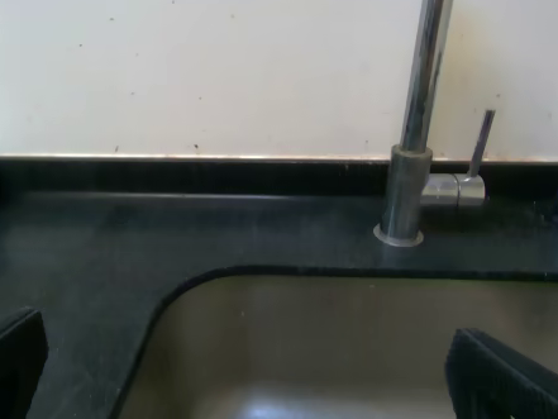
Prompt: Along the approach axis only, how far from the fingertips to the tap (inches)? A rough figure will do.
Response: 11

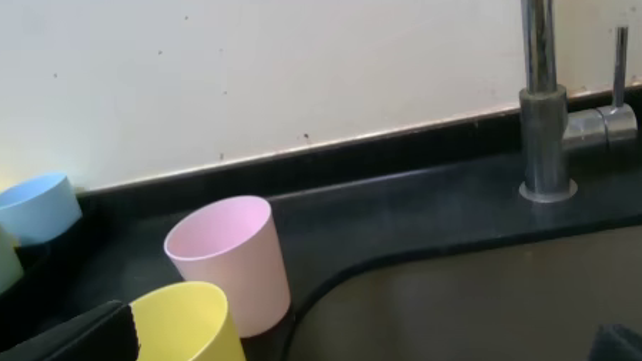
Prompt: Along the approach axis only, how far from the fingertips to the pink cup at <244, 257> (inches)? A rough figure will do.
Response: 7

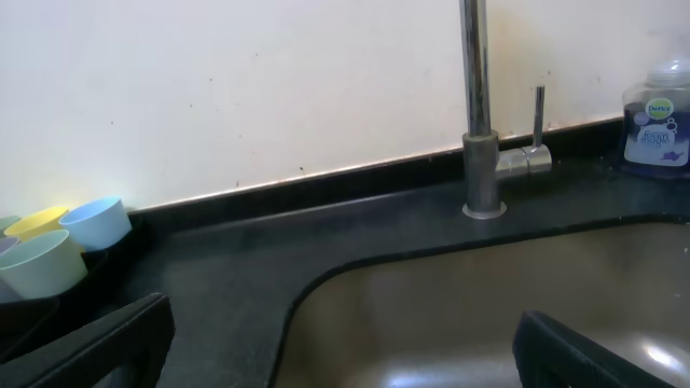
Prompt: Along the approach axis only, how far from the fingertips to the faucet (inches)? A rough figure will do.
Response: 11

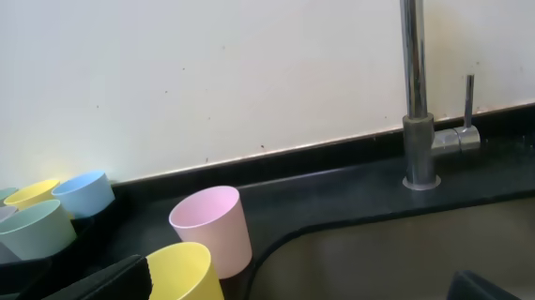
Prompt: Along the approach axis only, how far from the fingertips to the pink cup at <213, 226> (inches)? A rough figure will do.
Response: 7

